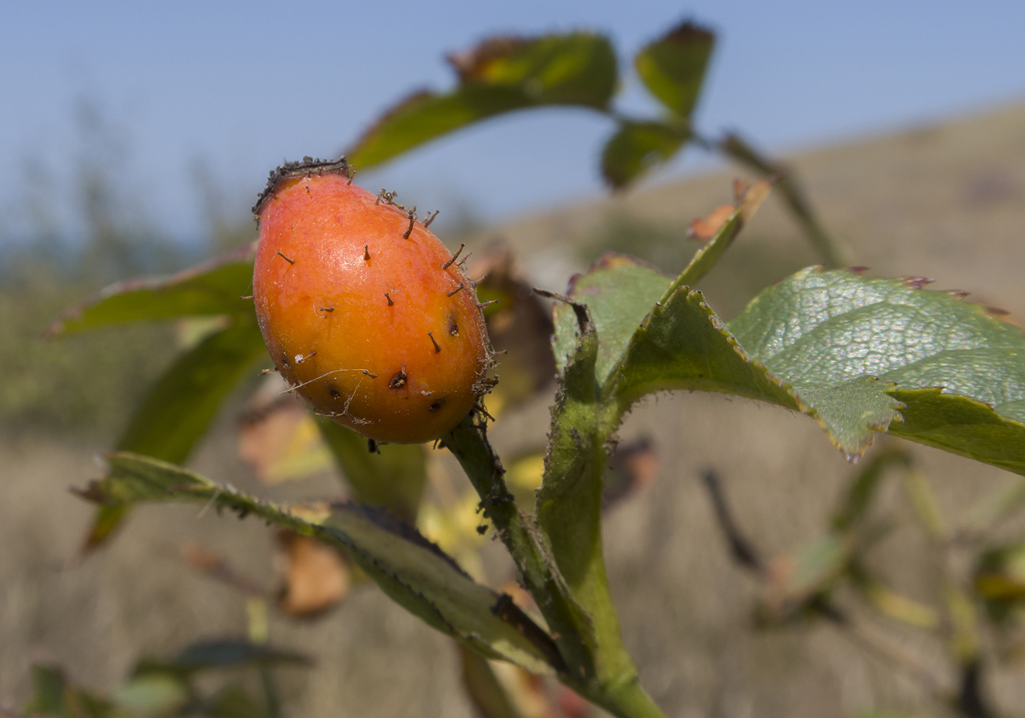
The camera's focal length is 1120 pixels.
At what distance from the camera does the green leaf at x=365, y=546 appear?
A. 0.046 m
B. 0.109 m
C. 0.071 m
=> C
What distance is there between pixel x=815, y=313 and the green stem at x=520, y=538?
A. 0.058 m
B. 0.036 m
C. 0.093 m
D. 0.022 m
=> D
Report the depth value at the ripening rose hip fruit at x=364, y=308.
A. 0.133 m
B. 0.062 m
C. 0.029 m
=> B
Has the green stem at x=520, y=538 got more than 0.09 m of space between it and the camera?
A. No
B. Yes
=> A
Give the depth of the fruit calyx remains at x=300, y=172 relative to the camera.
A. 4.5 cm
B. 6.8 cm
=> B
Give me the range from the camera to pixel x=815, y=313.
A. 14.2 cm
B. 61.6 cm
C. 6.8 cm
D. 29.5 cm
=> C
